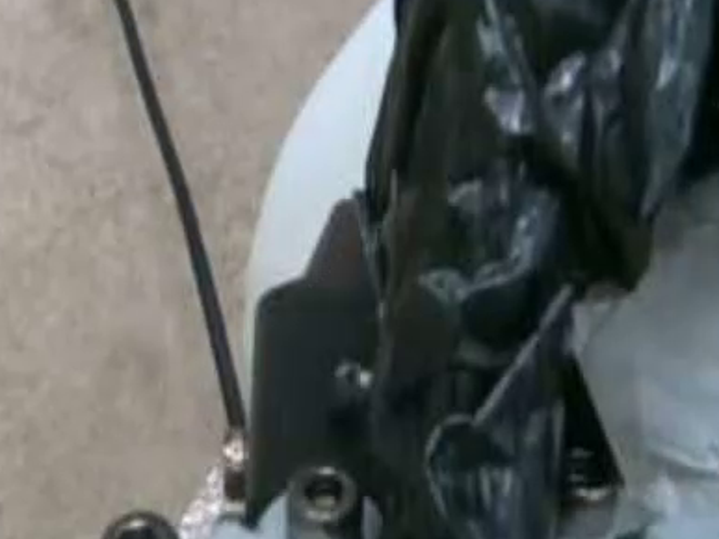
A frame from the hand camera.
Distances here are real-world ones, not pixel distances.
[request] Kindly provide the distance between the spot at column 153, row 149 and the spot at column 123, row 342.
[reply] ~0.078 m
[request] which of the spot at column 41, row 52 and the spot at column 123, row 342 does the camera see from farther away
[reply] the spot at column 41, row 52
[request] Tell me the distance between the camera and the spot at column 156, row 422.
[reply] ~0.363 m
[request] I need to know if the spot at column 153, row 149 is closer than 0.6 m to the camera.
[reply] yes
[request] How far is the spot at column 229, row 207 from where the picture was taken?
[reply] ~0.417 m
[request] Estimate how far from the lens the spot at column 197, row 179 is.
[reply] ~0.421 m
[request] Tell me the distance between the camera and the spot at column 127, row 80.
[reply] ~0.432 m
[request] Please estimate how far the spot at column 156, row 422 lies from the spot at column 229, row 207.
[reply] ~0.090 m
